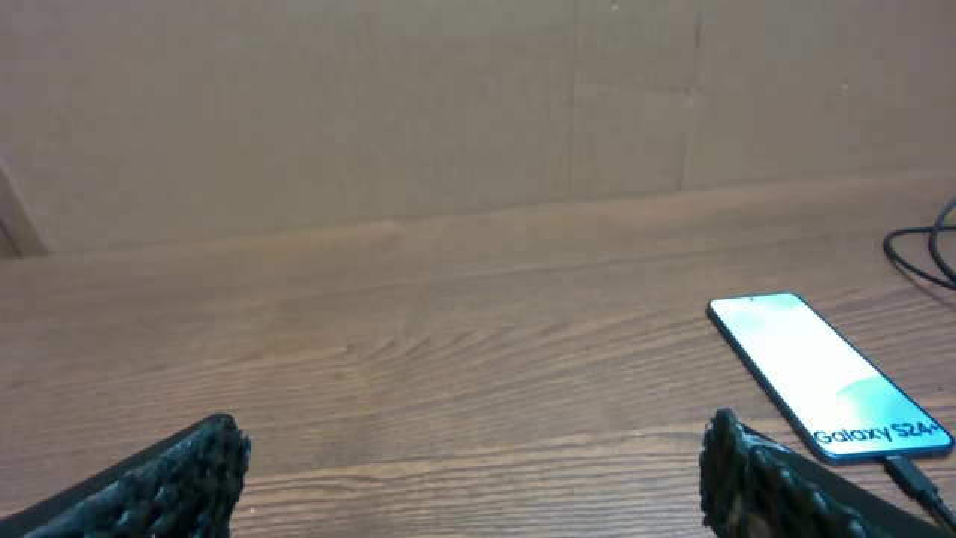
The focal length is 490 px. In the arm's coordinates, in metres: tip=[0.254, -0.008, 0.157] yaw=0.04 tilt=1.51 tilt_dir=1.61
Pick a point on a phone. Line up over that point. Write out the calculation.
Phone: pixel (858, 420)
Going straight down, the gripper lands: below the image
Error right in the image ≈ 0.218 m
Error up in the image ≈ 0.139 m
Image right, in the arm's axes = (cos(yaw), sin(yaw)) = (cos(0.04), sin(0.04)) = (0.999, 0.040)
Image up, in the arm's axes = (-sin(yaw), cos(yaw)) = (-0.040, 0.999)
Move = error right × image right + error up × image up = 0.218 × (0.999, 0.040) + 0.139 × (-0.040, 0.999) = (0.212, 0.148) m
Goal = tip + move = (0.254, -0.008) + (0.212, 0.148) = (0.466, 0.140) m
Distance to move = √(0.212² + 0.148²) = 0.259 m
Lined up before the move (within 0.02 m)? 0.259 ≥ 0.02, so no
